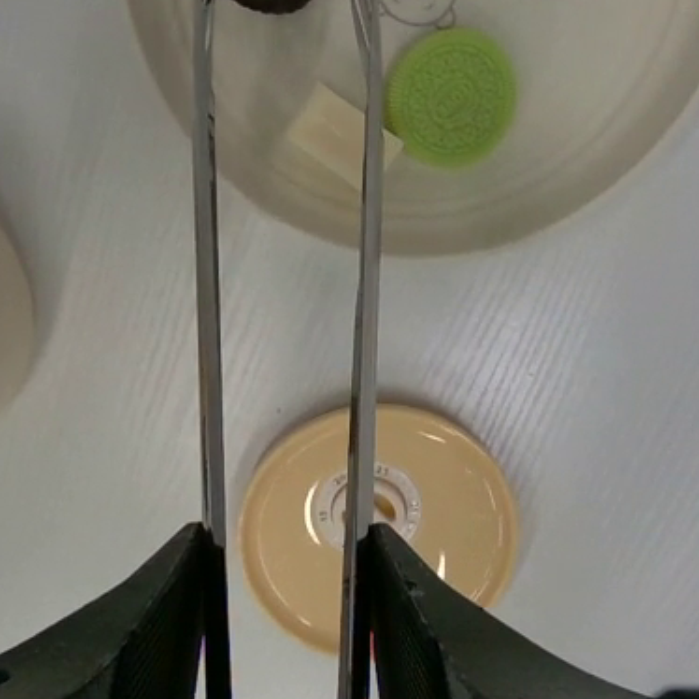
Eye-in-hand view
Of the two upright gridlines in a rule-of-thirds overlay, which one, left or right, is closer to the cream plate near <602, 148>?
right
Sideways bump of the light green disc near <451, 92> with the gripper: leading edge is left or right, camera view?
right
